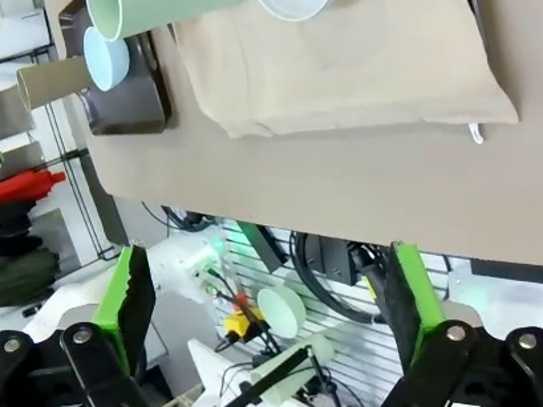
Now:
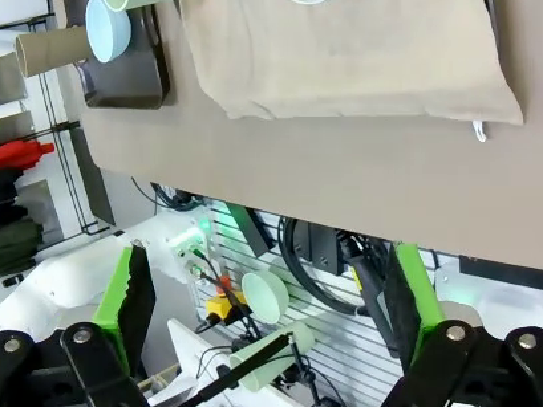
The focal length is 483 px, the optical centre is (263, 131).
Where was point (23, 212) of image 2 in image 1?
[38, 242]
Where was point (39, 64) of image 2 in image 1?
[41, 96]
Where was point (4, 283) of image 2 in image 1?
[24, 313]
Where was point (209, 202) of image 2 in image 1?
[220, 221]
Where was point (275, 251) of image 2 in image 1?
[288, 265]
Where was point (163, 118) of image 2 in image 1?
[168, 142]
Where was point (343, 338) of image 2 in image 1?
[362, 348]
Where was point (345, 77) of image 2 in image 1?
[340, 90]
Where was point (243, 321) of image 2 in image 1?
[262, 337]
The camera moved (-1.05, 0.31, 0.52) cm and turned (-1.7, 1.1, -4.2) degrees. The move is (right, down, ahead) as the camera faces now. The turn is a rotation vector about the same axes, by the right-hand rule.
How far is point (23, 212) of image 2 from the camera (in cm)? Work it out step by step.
Match in image 1: (38, 242)
Lens distortion: too large to triangulate
Estimated depth ≈ 416.2 cm
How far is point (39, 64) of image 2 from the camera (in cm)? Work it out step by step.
Match in image 1: (41, 96)
Lens distortion: too large to triangulate
Estimated depth ≈ 84.8 cm
